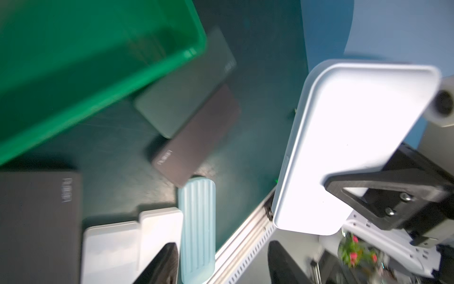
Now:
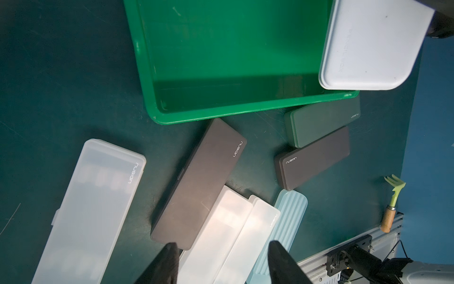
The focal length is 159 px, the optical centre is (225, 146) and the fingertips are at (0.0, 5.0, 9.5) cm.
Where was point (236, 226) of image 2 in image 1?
[130, 258]
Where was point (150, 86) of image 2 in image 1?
out of view
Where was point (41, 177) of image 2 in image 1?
out of view
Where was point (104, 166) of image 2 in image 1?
out of view
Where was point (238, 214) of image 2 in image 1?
[128, 246]
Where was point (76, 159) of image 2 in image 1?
out of view
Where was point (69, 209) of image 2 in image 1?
out of view
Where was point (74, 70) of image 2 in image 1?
out of view
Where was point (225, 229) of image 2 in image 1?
[117, 270]
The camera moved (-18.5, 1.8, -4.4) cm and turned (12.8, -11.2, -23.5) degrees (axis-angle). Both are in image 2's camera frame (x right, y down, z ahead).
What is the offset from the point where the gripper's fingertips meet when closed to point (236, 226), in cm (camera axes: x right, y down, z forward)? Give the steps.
Same point in image 1: (130, 258)
Lens distortion: small
With the camera's turn undone = (130, 258) rotated by (-12.8, 11.2, 23.5) degrees = (113, 254)
Parallax in x = 113 − 236 = -123 px
Pixels from centre = 113 − 225 = -112 px
Depth = (focal length × move right − pixels from centre × move ahead) ÷ parallax = (159 × (-18.5) − (-112) × (-4.4)) ÷ (-123) = (-2941.5 − 492.8) ÷ (-123) = -3434.3 ÷ (-123) = 27.9 cm
Right of the camera ≈ 2.1 cm
Down from the camera ≈ 13.1 cm
Offset = (right, down, depth) − fingertips = (2.1, 13.1, 27.9) − (0.0, 5.0, 9.5) = (2.1, 8.1, 18.4) cm
Is that point where the fingertips would close? no
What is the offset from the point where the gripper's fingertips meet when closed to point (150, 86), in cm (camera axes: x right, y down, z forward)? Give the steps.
Same point in image 1: out of view, so can't triangulate
Depth by eye ≈ 16.6 cm
Right of the camera ≈ -7.8 cm
Down from the camera ≈ -5.9 cm
Offset = (right, down, depth) − fingertips = (-7.8, -5.9, 16.6) − (0.0, 5.0, 9.5) = (-7.8, -10.9, 7.1) cm
Is that point where the fingertips would close? no
